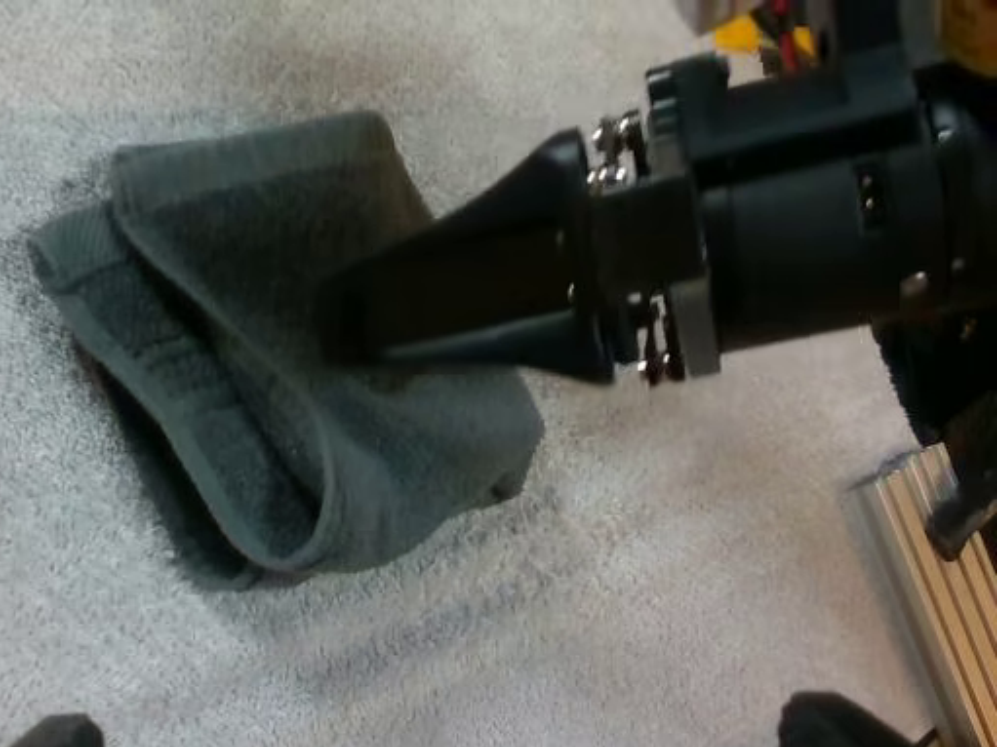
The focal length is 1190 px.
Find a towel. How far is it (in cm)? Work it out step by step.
Position in the image: (237, 352)
Edge pixels: (181, 144), (399, 555)
Apparent size = √((399 - 181)² + (555 - 144)²) = 465 px
Real size ≈ 14.0 cm
Distance from the camera = focal length · real size / apparent size = 1190 · 14.0 / 465 = 35.8 cm
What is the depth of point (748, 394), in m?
0.562
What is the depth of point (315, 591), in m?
0.390
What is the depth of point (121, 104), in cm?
39.7
